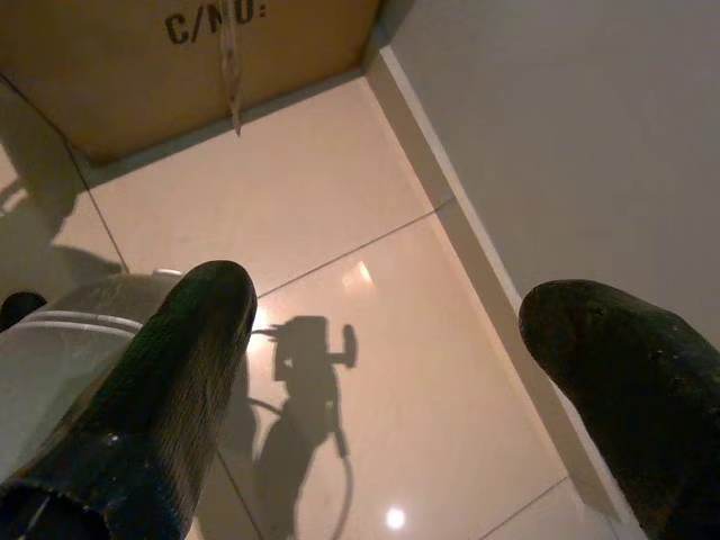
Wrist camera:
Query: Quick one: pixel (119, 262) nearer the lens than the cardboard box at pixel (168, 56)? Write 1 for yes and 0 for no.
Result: 0
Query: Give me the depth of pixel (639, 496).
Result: Maybe 7.3 centimeters.
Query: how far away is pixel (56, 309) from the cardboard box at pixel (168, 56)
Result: Looks like 44.5 centimeters.
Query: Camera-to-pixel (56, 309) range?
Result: Estimated at 19.0 centimeters.
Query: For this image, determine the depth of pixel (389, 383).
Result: It's about 74.7 centimeters away.
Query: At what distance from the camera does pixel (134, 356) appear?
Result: About 6.4 centimeters from the camera.
